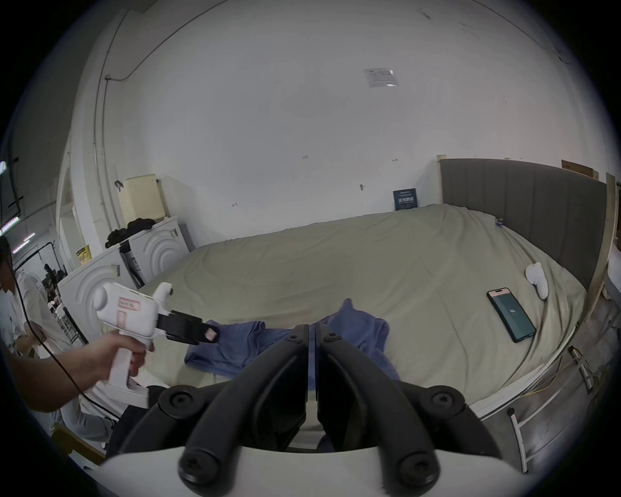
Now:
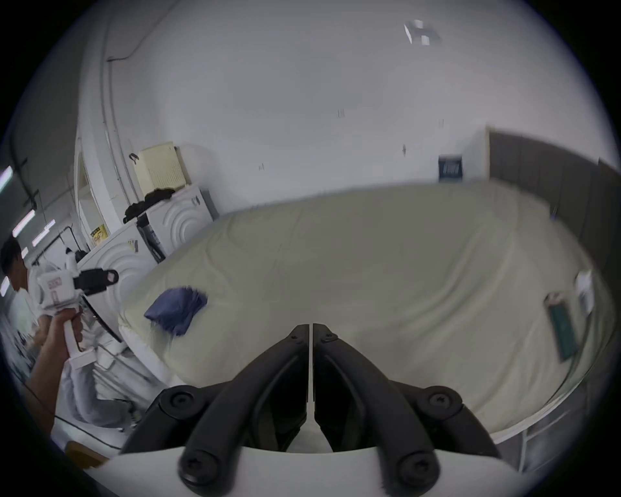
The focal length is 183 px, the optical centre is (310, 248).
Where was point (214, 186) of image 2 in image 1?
[191, 221]
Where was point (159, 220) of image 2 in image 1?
[140, 248]
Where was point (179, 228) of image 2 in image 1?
[158, 257]
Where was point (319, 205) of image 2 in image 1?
[284, 239]
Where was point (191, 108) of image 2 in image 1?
[174, 143]
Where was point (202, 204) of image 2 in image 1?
[180, 237]
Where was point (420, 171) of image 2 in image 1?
[377, 204]
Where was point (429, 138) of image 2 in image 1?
[384, 174]
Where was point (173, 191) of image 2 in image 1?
[153, 222]
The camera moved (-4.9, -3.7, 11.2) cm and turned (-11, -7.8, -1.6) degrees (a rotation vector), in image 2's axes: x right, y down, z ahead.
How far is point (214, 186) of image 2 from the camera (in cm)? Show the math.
Same point in image 1: (191, 221)
Lens distortion: too large to triangulate
Estimated depth ≈ 144.2 cm
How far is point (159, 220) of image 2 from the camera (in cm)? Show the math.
Same point in image 1: (140, 248)
Lens distortion: too large to triangulate
Estimated depth ≈ 98.6 cm
